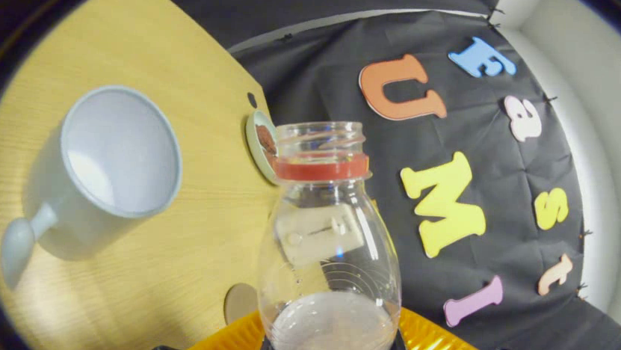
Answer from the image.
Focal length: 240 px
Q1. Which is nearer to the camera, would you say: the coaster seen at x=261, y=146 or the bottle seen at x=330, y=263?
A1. The bottle

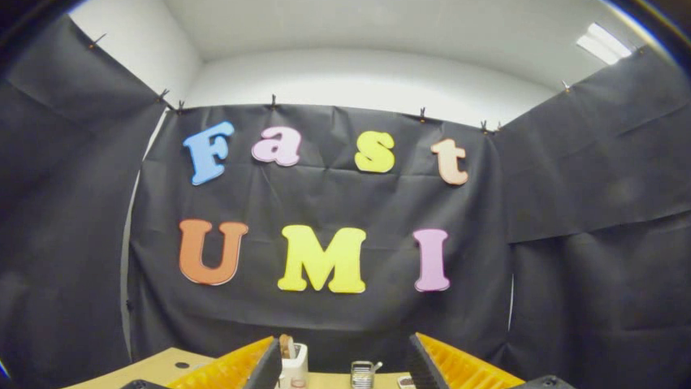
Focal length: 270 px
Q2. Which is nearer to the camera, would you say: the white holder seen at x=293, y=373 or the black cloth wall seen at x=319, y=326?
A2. The white holder

